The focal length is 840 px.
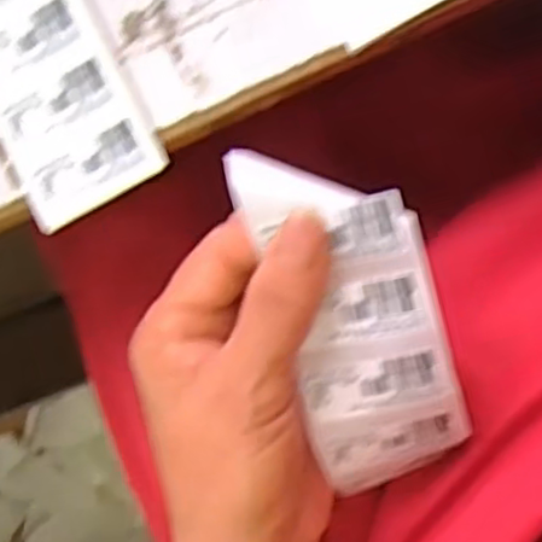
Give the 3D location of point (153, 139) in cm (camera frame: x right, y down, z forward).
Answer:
(-4.3, -4.9, 31.8)

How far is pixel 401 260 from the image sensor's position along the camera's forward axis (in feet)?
0.84

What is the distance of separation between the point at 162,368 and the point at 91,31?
0.13m

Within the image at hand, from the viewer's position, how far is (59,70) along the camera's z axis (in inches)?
12.56

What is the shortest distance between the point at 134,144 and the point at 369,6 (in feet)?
0.33

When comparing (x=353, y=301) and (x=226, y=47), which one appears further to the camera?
(x=226, y=47)

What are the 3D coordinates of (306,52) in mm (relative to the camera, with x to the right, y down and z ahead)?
(13, -81, 311)

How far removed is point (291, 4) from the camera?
0.31 meters

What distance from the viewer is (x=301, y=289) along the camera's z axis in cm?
25.4

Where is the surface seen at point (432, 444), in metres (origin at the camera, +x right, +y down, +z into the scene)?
(0.055, 0.059, 0.283)

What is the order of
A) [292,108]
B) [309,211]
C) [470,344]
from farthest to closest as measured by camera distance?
[292,108]
[470,344]
[309,211]

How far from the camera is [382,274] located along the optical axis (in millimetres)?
261

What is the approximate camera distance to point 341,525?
13.24 inches

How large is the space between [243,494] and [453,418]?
0.07 metres

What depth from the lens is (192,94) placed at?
0.32 meters

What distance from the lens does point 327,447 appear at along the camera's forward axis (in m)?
0.28

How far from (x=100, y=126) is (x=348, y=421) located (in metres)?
0.14

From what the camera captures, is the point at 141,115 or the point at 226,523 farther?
the point at 141,115

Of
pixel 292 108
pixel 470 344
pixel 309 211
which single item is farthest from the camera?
pixel 292 108

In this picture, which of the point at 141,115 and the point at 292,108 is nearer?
the point at 141,115

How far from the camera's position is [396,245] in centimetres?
25.5

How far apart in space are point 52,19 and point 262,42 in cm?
7.9

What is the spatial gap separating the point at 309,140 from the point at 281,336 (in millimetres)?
185
